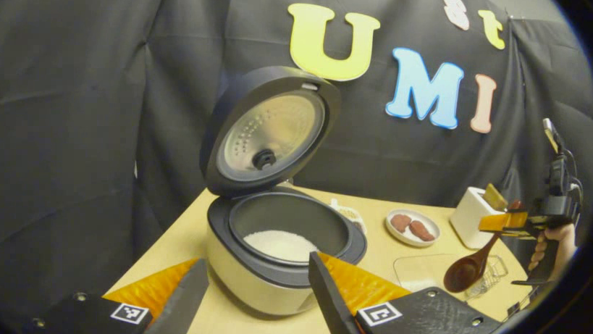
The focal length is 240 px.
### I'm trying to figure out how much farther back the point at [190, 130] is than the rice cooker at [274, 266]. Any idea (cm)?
~54.8 cm

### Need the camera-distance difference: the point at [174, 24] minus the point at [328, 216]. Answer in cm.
~18.7 cm

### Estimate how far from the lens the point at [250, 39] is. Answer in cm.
~72.2 cm

